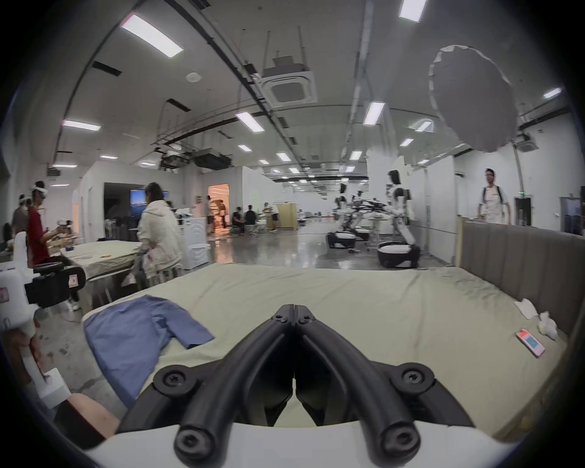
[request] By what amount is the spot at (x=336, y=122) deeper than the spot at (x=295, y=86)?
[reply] 403 cm
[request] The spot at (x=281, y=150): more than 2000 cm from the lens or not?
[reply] no
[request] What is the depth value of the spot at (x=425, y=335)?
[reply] 39 cm
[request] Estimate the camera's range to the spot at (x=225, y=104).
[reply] 454 cm
